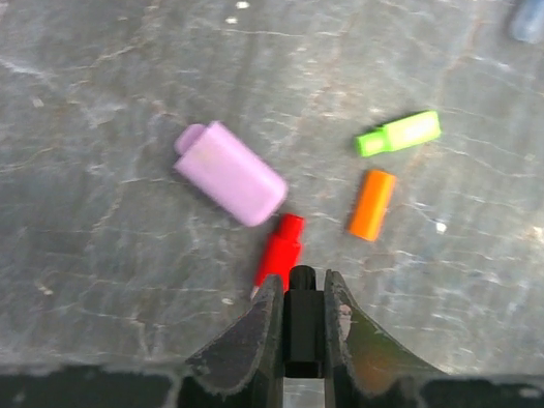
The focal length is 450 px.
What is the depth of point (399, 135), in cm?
18.9
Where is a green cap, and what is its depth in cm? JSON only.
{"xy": [372, 141], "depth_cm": 18.9}
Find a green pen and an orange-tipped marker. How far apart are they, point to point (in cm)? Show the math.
Green pen: at (402, 134), depth ~ 19.0 cm
Orange-tipped marker: at (379, 185), depth ~ 19.5 cm
Difference across the image ~ 2.3 cm
Depth difference = 19.5 - 19.0 = 0.5 cm
Straight-line distance = sqrt(difference across the image**2 + depth difference**2) = sqrt(2.3**2 + 0.5**2) = 2.4 cm
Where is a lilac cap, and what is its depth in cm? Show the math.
Position in the image: (220, 165)
Opposite edges: (183, 133), (273, 211)
Size in pixels = sqrt((273 - 183)**2 + (211 - 133)**2) = 119 px
Real size ~ 4.7 cm
Distance from the camera = focal length * real size / size in pixels = 450 * 4.7 / 119 = 17.8 cm
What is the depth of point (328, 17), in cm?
18.4
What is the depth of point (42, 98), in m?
0.163
